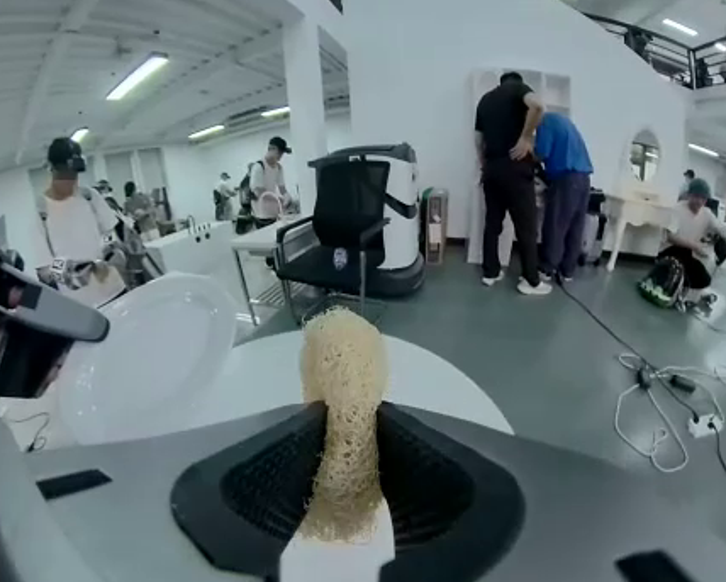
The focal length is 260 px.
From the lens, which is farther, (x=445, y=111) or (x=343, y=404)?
(x=445, y=111)

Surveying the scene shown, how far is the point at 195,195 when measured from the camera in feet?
16.300

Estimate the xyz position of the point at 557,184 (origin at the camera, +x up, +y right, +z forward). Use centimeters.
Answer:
(78.3, 146.8, 156.4)

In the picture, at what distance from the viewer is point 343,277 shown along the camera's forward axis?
1.217 metres

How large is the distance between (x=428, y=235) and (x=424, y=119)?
126.1cm

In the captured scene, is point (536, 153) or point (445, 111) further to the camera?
point (445, 111)

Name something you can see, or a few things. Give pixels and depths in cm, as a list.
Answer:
- scrubber (340, 345): 10.8 cm

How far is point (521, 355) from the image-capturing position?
1279 millimetres

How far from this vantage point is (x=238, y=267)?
6.250ft

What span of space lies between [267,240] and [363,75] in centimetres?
213.2

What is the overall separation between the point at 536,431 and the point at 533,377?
0.318 metres

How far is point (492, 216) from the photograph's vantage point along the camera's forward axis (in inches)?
68.97

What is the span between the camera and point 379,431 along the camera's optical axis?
0.094 m

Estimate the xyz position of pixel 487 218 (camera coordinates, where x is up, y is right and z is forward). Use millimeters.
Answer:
(547, 954, 1793)

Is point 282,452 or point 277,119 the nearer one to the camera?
point 282,452

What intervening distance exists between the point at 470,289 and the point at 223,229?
12.784ft

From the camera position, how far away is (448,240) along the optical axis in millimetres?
2843

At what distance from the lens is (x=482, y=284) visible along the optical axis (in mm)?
1978
